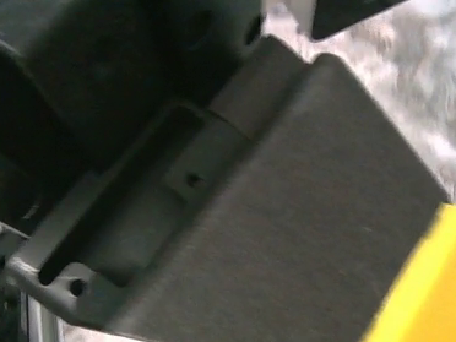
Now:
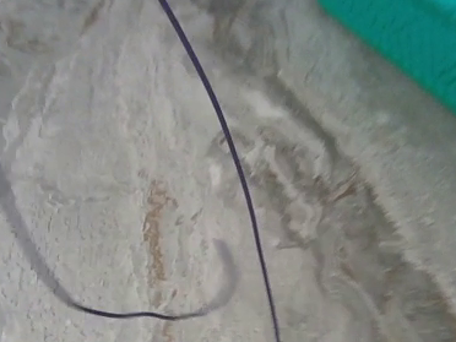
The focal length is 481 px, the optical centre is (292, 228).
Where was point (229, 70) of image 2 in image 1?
[412, 114]
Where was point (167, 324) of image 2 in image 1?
hidden
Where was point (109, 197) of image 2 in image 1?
hidden
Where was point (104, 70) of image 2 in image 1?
hidden
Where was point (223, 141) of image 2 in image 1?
hidden
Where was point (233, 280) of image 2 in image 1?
hidden
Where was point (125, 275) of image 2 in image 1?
hidden
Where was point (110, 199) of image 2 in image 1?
hidden
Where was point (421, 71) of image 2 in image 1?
out of view
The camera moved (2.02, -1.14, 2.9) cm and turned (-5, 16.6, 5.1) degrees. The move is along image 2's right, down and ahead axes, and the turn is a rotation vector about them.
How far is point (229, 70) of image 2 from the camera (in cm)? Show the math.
Same point in image 1: (412, 114)
Lens distortion: small
Without the rotation = (412, 114) rotated by (5, -16.6, -5.1) degrees = (259, 68)
Disparity in x = 259 - 229 = 30 px
Pixels from centre = 259 - 292 = -33 px
Depth = (focal length * move right - pixels from centre * move ahead) / disparity = (481 * 2.02 - (-33) * 2.9) / 30 = (971.62 - (-95.7)) / 30 = 1067.32 / 30 = 35.6 cm
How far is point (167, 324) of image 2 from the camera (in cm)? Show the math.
Same point in image 1: hidden, so can't triangulate
Depth by eye ~ 25.5 cm
